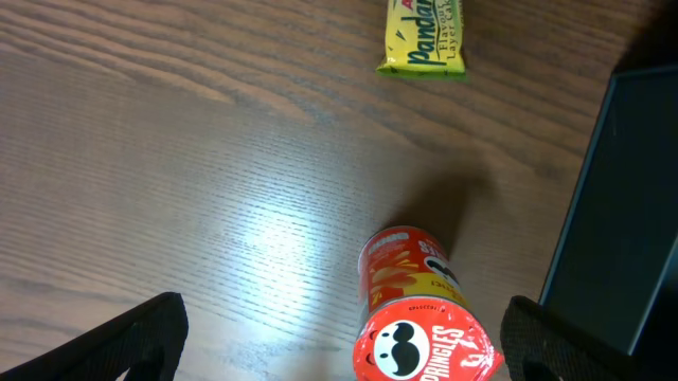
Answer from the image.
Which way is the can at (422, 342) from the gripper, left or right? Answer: right
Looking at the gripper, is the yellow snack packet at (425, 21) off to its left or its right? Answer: right
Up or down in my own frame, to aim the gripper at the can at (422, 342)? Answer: down
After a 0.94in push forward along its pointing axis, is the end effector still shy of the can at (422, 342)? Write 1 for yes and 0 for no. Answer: 1
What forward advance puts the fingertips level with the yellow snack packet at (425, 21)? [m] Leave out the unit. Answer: 0.156
